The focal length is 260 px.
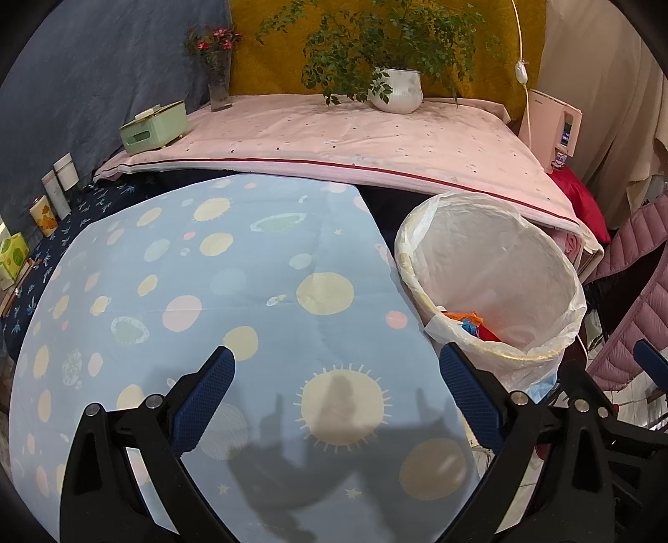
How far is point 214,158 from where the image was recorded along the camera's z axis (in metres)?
0.435

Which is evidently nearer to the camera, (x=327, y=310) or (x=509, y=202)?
(x=327, y=310)

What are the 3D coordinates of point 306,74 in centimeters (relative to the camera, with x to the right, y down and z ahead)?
(-8.3, -57.4, 58.8)

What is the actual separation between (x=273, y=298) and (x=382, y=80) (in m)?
0.657

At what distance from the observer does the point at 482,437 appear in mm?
62

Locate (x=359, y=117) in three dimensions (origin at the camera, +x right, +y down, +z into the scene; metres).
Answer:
(0.063, -0.394, 0.571)

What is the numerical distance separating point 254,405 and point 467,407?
15.5 centimetres

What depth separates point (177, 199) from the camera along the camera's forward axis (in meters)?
0.390

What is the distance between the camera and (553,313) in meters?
0.245

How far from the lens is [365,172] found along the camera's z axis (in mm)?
368

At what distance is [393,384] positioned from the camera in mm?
179

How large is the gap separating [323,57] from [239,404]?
0.684 meters

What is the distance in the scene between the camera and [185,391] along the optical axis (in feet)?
0.229

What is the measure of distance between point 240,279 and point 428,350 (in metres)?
0.196

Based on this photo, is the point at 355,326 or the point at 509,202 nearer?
the point at 355,326

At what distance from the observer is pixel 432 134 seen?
19.32 inches

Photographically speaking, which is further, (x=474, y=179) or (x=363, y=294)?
(x=474, y=179)

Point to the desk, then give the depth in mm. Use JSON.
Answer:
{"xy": [175, 284], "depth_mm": 257}
